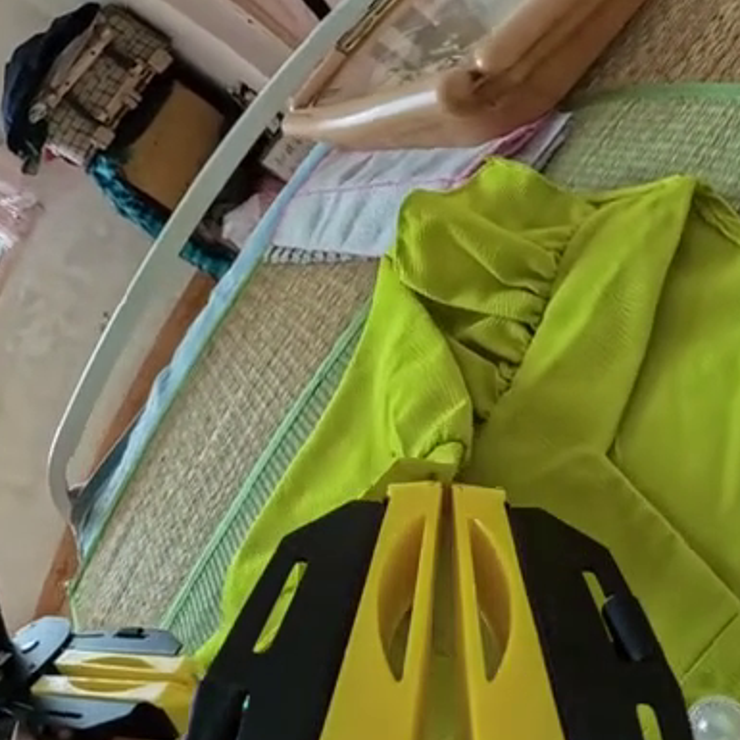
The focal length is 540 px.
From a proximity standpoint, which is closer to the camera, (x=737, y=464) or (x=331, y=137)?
(x=737, y=464)

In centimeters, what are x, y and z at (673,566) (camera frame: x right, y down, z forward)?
(11.5, 7.0, 17.2)

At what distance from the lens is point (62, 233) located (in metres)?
2.744

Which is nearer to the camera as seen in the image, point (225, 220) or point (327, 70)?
point (327, 70)

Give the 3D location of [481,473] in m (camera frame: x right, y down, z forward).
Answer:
(0.055, 0.050, 0.260)

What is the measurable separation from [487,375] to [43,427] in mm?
3506

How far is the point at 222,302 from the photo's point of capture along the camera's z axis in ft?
2.463

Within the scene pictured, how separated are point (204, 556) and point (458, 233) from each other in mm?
361

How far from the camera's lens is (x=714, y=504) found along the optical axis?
175 millimetres

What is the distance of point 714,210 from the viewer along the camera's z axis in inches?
9.24

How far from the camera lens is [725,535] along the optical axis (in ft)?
0.543

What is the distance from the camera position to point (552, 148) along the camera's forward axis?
1.177 feet

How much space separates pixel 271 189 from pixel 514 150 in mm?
2013

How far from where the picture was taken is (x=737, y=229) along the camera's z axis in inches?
8.76

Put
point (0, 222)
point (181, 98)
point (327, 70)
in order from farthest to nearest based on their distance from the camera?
point (0, 222)
point (181, 98)
point (327, 70)

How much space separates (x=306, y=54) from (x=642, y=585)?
2.635 ft

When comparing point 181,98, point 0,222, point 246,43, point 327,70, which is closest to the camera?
point 327,70

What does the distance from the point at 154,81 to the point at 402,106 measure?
6.666 ft

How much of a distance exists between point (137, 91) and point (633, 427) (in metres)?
2.243

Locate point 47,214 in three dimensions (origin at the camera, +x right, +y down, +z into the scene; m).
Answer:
(-1.731, -0.909, 2.667)

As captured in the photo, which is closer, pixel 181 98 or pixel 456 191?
pixel 456 191

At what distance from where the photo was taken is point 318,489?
0.343 m

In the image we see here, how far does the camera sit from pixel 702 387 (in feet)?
0.669
